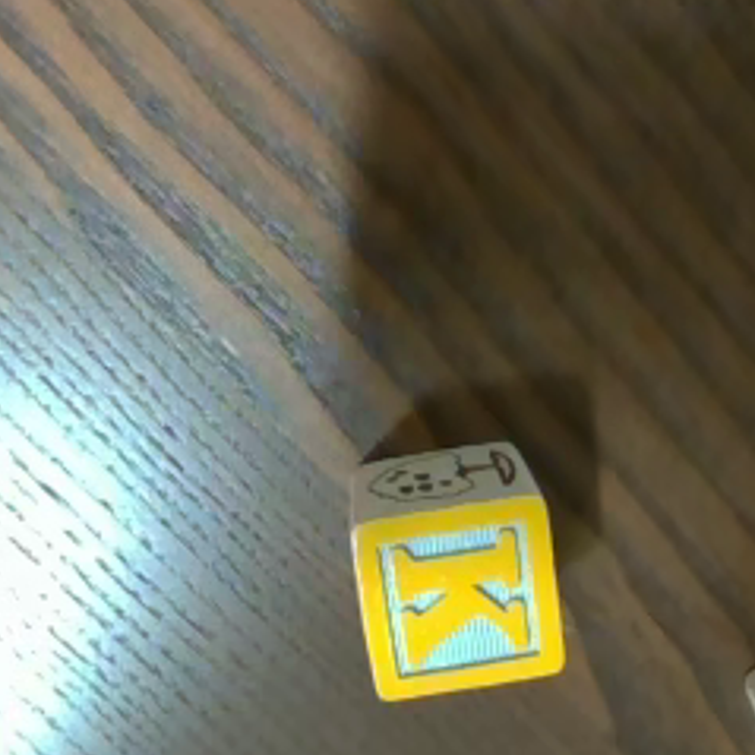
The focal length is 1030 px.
width of the wooden cube at (453, 541) in scene - 2.9 centimeters
